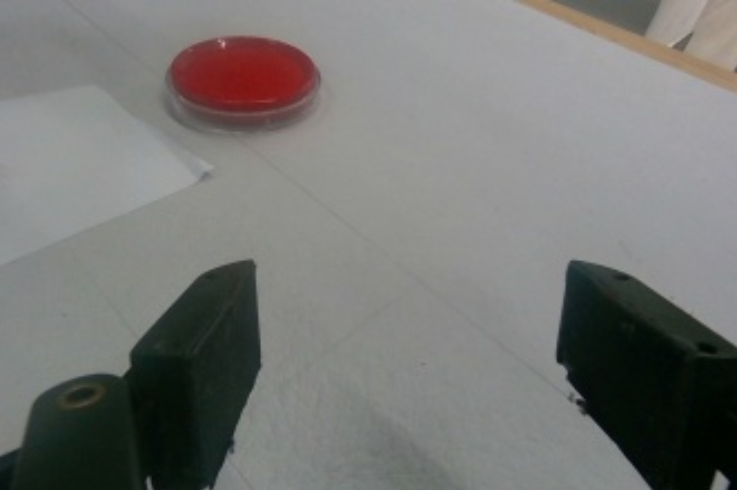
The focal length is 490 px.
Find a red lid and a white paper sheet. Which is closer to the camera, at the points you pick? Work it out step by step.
Red lid: at (234, 74), depth ≈ 25.5 cm
White paper sheet: at (25, 170), depth ≈ 20.8 cm
Comparison: 20.8 < 25.5
Answer: white paper sheet
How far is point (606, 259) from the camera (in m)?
0.207
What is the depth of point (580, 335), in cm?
8.1
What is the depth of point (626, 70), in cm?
33.3
